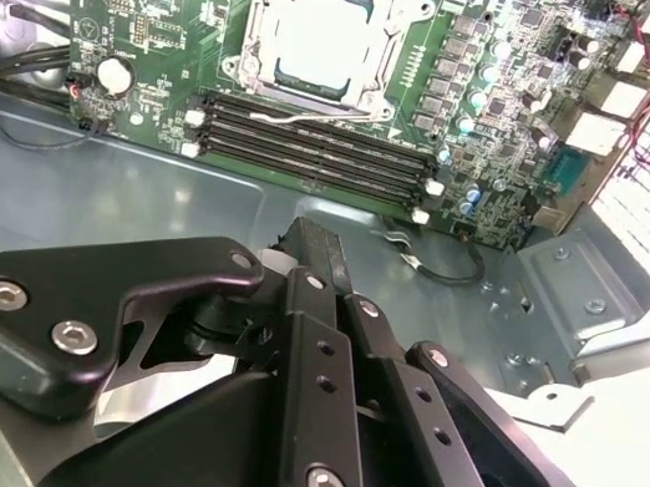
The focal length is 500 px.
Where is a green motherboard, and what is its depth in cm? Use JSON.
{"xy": [488, 65], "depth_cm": 26.5}
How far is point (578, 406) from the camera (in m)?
0.199
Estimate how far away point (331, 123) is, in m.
0.297
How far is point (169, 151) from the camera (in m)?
0.322
